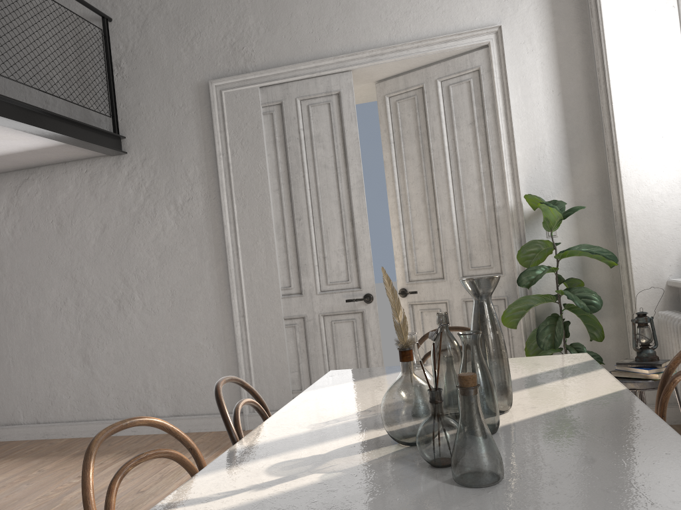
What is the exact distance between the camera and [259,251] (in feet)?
16.0

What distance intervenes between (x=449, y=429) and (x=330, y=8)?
4231mm

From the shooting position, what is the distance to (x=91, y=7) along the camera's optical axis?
16.1ft

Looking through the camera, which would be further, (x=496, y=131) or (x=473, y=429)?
(x=496, y=131)

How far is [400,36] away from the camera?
15.1 feet

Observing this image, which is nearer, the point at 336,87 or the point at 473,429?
the point at 473,429

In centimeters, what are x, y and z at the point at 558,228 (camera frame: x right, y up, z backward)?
(161, 23, -435)

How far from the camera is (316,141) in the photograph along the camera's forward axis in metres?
4.81

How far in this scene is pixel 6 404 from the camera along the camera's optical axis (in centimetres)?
545

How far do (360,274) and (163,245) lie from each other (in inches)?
68.6

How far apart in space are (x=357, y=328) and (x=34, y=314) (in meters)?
3.00

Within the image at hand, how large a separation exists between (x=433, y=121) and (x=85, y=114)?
306 cm

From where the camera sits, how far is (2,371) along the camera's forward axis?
5.46m

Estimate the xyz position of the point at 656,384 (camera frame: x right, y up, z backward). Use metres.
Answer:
(1.56, -0.61, -2.91)

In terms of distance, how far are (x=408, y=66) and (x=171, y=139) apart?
6.86ft

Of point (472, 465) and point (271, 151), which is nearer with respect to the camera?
point (472, 465)

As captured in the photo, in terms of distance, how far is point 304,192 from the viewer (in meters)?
4.81

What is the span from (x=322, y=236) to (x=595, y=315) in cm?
215

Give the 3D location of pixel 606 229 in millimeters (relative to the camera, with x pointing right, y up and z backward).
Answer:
(1930, 222, -4274)

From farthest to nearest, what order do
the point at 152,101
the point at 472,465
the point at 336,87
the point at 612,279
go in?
the point at 152,101
the point at 336,87
the point at 612,279
the point at 472,465

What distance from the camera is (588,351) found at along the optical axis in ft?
13.1

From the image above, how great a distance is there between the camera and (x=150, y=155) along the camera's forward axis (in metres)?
5.11

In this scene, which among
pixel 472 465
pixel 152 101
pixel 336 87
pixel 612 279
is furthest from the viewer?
pixel 152 101
